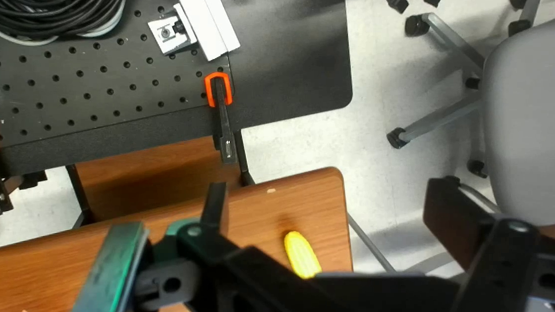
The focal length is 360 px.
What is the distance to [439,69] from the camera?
4.415 ft

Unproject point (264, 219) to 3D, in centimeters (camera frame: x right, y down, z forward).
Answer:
(-1.7, 7.9, 45.1)

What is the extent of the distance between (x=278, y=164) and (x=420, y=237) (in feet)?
2.30

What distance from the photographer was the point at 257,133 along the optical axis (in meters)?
1.26

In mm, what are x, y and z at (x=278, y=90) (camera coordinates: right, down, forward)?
(1, -82, 454)

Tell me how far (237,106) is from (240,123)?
2.1cm

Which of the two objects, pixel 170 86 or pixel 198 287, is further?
pixel 170 86

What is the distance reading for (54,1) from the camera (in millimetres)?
348

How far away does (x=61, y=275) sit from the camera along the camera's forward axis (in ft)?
1.35

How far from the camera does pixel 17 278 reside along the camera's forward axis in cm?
40.1

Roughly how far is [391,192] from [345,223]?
102.2 cm

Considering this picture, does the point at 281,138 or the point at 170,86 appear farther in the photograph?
the point at 281,138

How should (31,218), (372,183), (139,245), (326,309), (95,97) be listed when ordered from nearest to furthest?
(326,309)
(139,245)
(95,97)
(31,218)
(372,183)

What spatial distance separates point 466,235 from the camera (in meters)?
0.13

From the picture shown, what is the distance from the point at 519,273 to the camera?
90 mm

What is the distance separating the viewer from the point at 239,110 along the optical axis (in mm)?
451

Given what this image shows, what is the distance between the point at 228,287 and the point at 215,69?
367 millimetres

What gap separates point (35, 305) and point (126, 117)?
0.24 meters

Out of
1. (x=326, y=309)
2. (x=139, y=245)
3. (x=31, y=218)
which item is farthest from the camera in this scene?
(x=31, y=218)

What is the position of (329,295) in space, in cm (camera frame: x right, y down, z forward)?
(1.1, 3.0, 7.9)

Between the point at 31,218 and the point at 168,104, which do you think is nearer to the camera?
the point at 168,104

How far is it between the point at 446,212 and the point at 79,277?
42.1cm

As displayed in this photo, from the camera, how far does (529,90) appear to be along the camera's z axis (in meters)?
0.78
